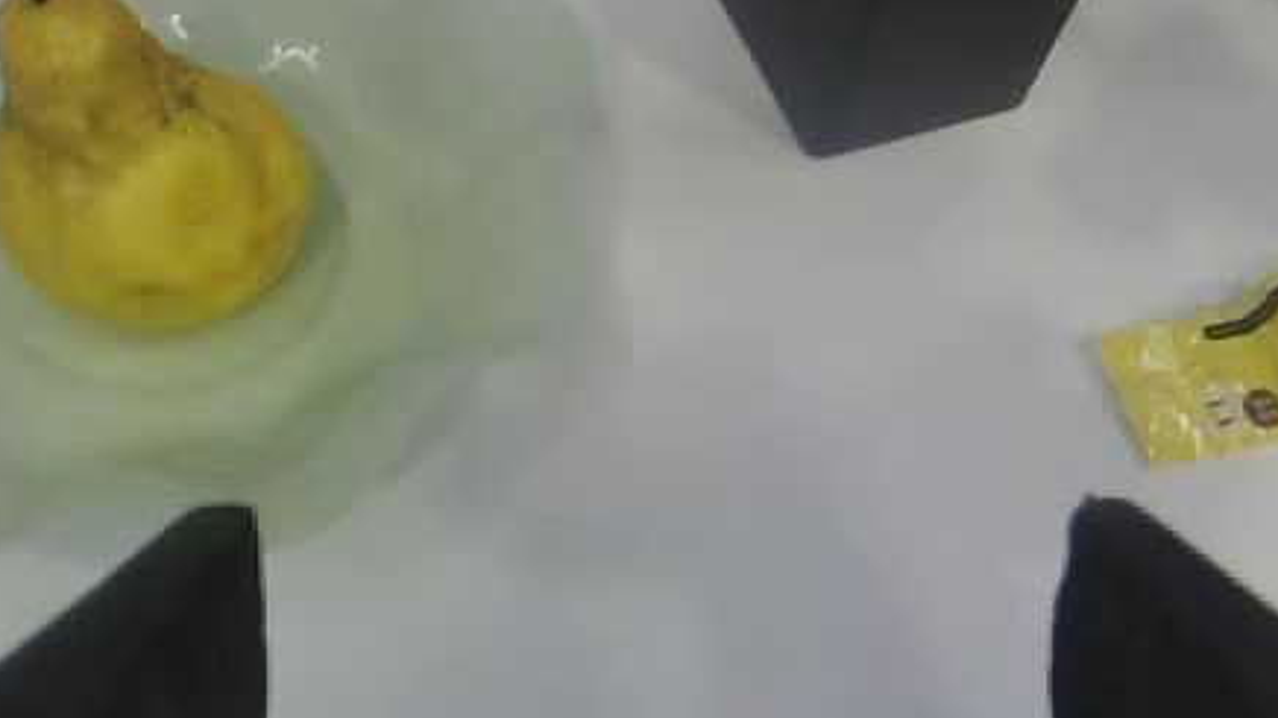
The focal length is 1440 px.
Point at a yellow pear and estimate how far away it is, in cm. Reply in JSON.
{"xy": [148, 177], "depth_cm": 31.6}
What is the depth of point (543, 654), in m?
0.33
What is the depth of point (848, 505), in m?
0.36
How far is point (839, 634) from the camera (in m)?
0.34
